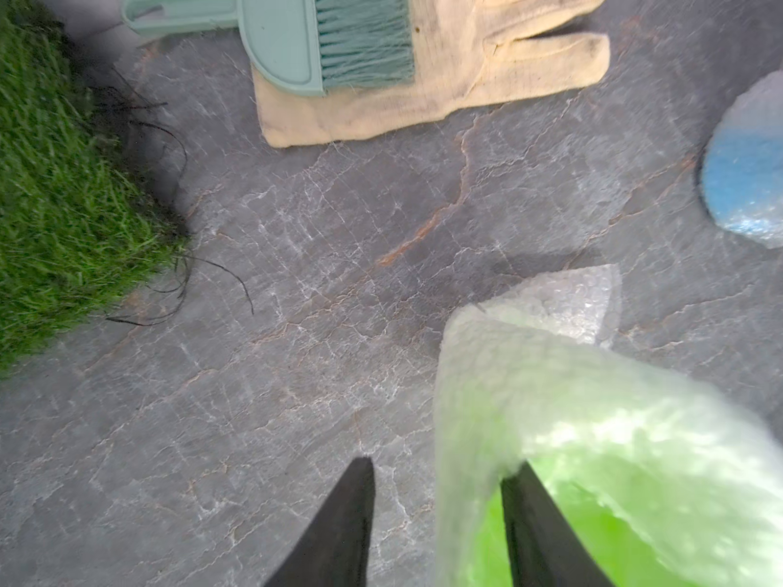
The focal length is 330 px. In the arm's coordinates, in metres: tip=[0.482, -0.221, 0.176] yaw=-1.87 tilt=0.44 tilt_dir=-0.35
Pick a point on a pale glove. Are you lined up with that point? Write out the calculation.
Pale glove: at (481, 64)
Where the gripper would land: (426, 353)
Gap right in the image ≈ 0.038 m
Gap up in the image ≈ 0.191 m
Image right, in the arm's axes = (cos(yaw), sin(yaw)) = (cos(-1.87), sin(-1.87)) = (-0.295, -0.956)
Image up, in the arm's axes = (-sin(yaw), cos(yaw)) = (0.956, -0.295)
Move = gap right × image right + gap up × image up = 0.038 × (-0.295, -0.956) + 0.191 × (0.956, -0.295) = (0.171, -0.093) m
Goal = tip + move = (0.482, -0.221) + (0.171, -0.093) = (0.653, -0.314) m
Length of the move = √(0.171² + (-0.093)²) = 0.195 m
Lined up (within 0.02 m)? 0.195 ≥ 0.02, so no
